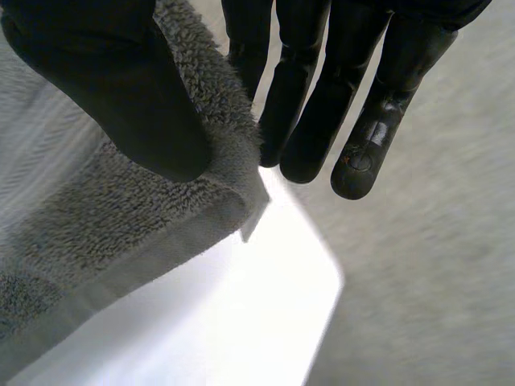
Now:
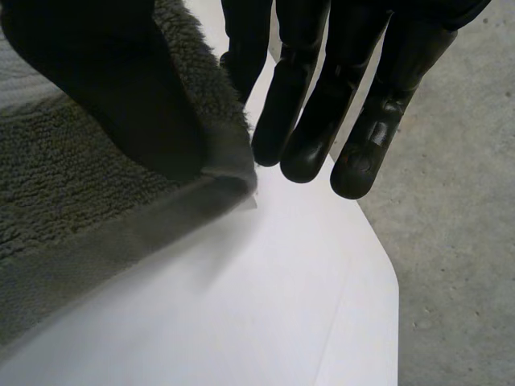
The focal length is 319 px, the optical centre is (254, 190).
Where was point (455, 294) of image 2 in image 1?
[385, 289]
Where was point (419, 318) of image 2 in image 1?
[363, 308]
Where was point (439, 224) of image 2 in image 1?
[368, 239]
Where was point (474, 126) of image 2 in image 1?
[381, 170]
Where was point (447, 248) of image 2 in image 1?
[375, 255]
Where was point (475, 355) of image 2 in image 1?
[404, 334]
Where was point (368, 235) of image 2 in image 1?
[317, 248]
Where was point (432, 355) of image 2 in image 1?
[376, 336]
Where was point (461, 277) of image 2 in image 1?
[387, 276]
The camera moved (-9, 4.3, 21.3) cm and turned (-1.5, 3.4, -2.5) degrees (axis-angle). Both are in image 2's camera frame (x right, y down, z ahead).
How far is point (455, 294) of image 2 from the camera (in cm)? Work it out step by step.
In image 1: (385, 289)
Lens distortion: small
Corrected for the turn = (385, 289) rotated by (1.5, -3.4, 2.5) degrees = (358, 283)
Parallax in x = 358 - 455 = -97 px
Pixels from centre = 358 - 254 = 104 px
Depth = (focal length * move right - pixels from centre * move ahead) / parallax = (319 * (-9) - 104 * 21.3) / (-97) = (-2871 - 2215.2) / (-97) = -5086.2 / (-97) = 52.4 cm
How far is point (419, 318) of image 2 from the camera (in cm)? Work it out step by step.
In image 1: (363, 308)
Lens distortion: small
Corrected for the turn = (363, 308) rotated by (1.5, -3.4, 2.5) degrees = (336, 301)
Parallax in x = 336 - 419 = -83 px
Pixels from centre = 336 - 254 = 82 px
Depth = (focal length * move right - pixels from centre * move ahead) / parallax = (319 * (-9) - 82 * 21.3) / (-83) = (-2871 - 1746.6) / (-83) = -4617.6 / (-83) = 55.6 cm
